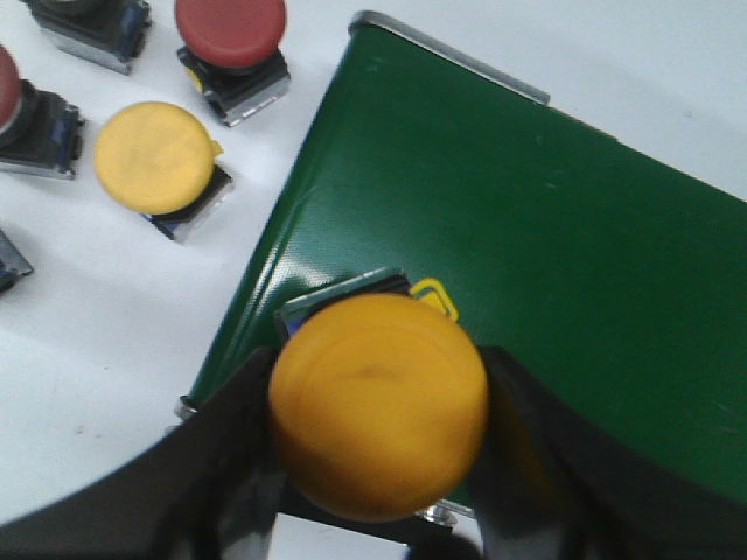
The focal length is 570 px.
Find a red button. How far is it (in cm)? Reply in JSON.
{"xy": [231, 34], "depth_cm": 19.8}
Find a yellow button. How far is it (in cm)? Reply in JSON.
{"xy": [154, 154], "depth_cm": 18.9}
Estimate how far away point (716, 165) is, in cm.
31.2
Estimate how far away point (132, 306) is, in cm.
25.4
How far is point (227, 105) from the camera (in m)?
0.24
